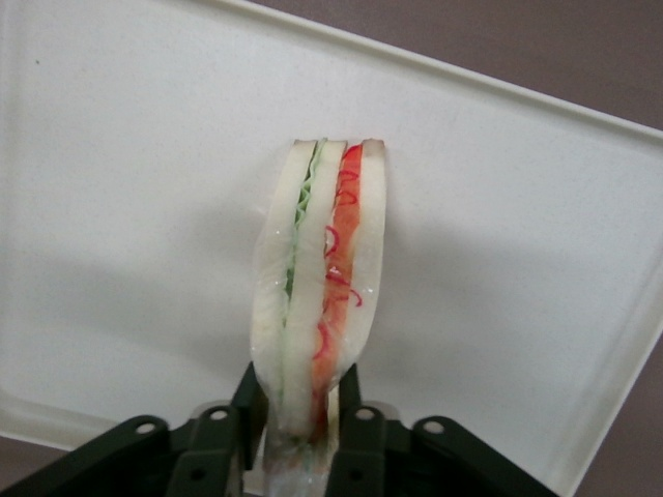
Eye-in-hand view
| greater camera distance (the surface at (x=363, y=153), the triangular layered sandwich wedge) | the surface at (x=363, y=153) |
| range to the surface at (x=179, y=22) | 8 in |
| which farther the surface at (x=267, y=210) or the surface at (x=323, y=161) | the surface at (x=267, y=210) |
